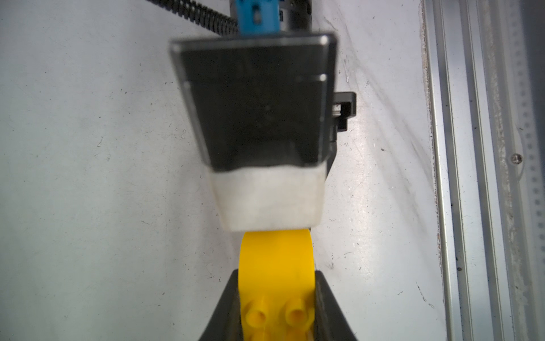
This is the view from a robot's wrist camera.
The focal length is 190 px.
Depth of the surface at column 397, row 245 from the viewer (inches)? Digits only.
7.3
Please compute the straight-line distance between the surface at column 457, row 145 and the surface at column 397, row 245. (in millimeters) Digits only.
114
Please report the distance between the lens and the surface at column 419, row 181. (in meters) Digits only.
0.192
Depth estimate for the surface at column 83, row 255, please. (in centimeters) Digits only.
18.0
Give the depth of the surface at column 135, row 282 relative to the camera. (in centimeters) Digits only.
17.9
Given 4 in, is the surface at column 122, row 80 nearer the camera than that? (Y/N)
N
